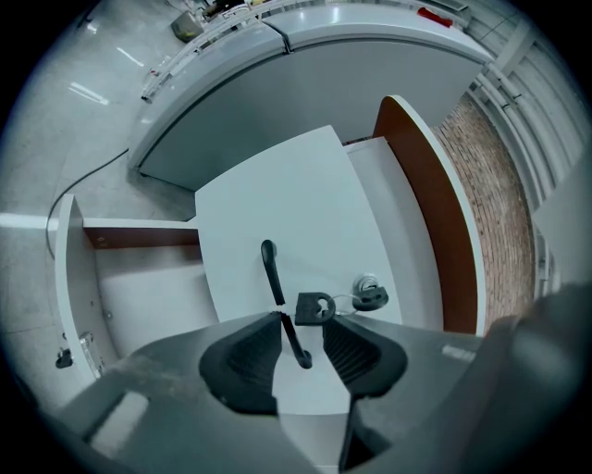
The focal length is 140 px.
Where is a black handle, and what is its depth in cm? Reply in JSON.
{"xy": [268, 247], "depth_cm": 10.4}
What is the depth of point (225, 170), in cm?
57.2
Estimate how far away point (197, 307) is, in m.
0.206
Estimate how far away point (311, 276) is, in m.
0.103
